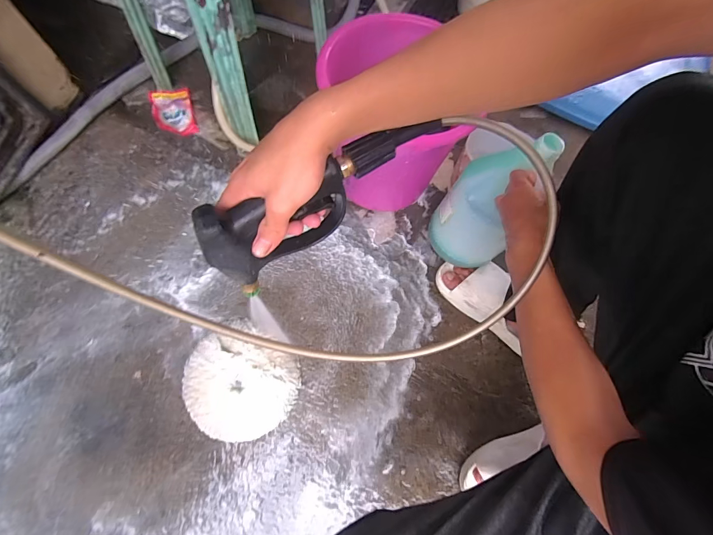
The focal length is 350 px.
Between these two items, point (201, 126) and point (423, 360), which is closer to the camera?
point (423, 360)

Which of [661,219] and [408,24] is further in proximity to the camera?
[408,24]

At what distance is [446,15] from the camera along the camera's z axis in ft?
3.537

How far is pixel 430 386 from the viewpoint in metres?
0.691

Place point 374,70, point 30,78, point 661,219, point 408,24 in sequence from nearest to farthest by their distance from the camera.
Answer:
1. point 374,70
2. point 661,219
3. point 408,24
4. point 30,78

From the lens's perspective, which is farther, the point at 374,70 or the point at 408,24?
the point at 408,24

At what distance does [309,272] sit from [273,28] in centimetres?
74.2

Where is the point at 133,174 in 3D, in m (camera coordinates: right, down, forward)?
(-0.517, -0.215, 0.805)

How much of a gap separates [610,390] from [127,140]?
3.337 ft

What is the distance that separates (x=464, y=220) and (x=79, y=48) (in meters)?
1.000

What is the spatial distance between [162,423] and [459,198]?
699 millimetres

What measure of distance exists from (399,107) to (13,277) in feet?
3.138

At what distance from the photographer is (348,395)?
67.9 centimetres

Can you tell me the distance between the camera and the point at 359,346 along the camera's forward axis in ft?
2.311

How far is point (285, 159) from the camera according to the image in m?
0.266

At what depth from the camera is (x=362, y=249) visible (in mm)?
769

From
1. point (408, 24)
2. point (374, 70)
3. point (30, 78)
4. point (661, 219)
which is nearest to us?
point (374, 70)

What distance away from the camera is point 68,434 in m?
0.681

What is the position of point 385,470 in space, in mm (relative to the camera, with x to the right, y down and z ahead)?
(54, 380, 650)

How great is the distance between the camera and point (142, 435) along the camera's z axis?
26.45 inches

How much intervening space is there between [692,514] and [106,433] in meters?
0.850

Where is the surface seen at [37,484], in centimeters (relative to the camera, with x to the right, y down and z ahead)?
(-60.5, 41.2, 65.8)

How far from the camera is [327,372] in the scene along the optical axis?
2.260 ft
